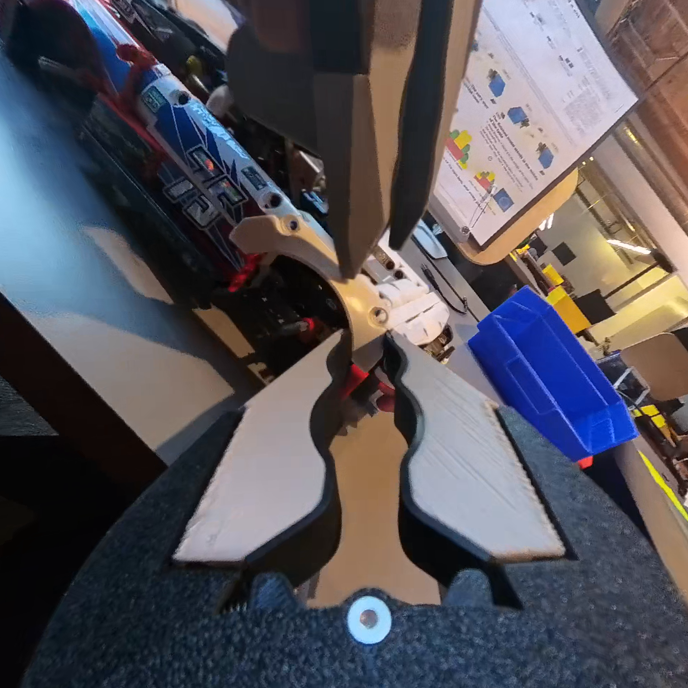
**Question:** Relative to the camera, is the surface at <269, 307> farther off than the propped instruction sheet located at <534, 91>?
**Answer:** no

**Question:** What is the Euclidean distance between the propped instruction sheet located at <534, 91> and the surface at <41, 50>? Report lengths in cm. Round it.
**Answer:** 66

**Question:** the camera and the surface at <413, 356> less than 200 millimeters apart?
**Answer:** yes

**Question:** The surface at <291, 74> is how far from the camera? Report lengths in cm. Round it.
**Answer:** 12

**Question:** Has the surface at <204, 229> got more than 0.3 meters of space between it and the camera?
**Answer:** no

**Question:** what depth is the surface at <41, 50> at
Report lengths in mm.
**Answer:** 208

